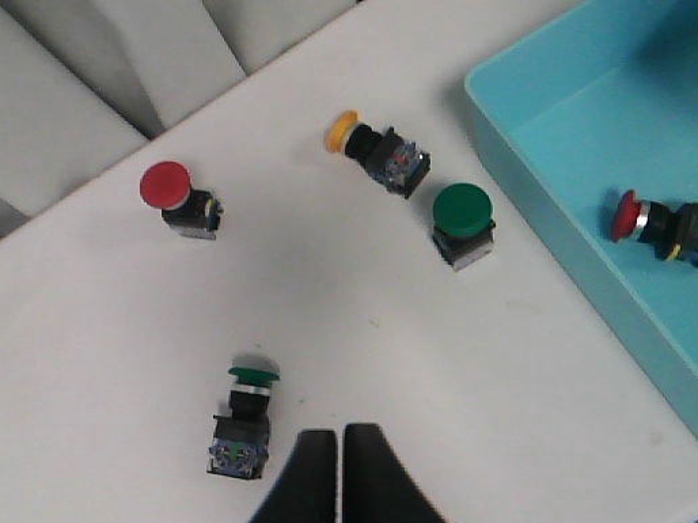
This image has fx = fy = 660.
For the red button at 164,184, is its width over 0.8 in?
Yes.
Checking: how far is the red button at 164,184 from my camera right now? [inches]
19.0 in.
